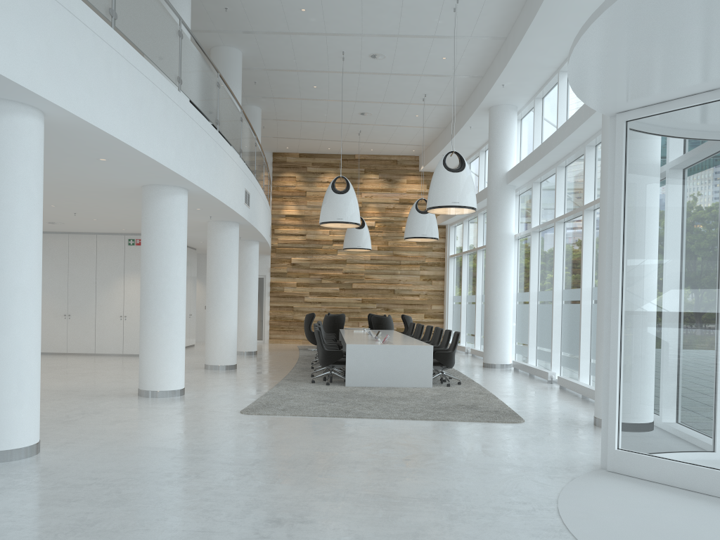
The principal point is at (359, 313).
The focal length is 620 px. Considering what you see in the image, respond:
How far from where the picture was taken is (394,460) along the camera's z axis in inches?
224

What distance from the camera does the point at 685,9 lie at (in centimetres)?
353

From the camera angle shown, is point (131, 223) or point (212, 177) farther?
point (131, 223)

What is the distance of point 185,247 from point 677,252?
22.2 feet

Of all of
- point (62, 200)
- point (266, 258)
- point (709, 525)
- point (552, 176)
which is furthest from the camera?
point (266, 258)

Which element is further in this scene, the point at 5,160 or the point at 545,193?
the point at 545,193

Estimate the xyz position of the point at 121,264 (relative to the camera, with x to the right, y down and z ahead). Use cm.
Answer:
(-601, -122, 1569)

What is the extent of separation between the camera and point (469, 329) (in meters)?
19.8

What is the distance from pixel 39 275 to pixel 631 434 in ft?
17.7

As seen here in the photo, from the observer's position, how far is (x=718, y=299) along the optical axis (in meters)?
4.79

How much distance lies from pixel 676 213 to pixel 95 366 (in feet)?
38.2

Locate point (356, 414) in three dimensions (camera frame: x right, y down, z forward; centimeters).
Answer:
(-5, 129, 795)

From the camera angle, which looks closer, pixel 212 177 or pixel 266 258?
pixel 212 177

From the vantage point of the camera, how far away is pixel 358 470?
5321 millimetres

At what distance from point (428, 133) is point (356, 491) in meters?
16.0

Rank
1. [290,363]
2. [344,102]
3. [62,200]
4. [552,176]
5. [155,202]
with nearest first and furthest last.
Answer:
[155,202]
[62,200]
[552,176]
[290,363]
[344,102]

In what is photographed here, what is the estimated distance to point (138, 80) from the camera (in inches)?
274

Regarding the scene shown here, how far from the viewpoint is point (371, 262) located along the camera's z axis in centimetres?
2197

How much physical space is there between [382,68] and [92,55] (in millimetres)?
9009

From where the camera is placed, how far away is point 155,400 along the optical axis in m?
8.85

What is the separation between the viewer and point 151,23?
7404 mm

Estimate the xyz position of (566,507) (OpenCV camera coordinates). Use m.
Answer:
(1.47, 1.38, 4.44)

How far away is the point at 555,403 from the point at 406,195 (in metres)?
13.8
